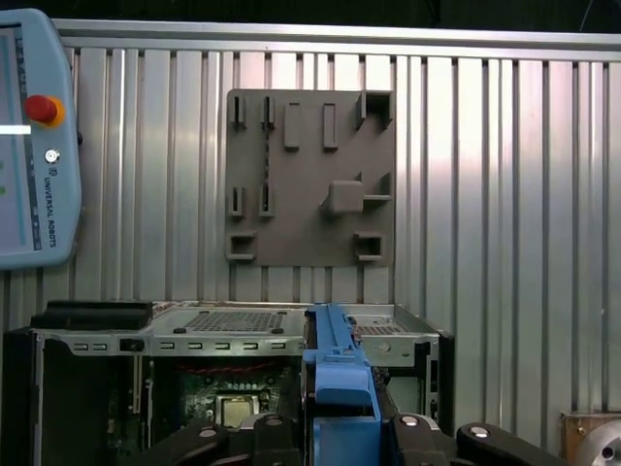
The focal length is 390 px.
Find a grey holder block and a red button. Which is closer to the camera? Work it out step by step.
Grey holder block: pixel (311, 152), depth ~ 46.6 cm
Red button: pixel (40, 107), depth ~ 41.1 cm
Compare the depths: 41.1 < 46.6
Closer to the camera: red button
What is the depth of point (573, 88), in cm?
49.1
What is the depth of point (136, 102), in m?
0.472
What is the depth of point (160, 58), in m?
0.474
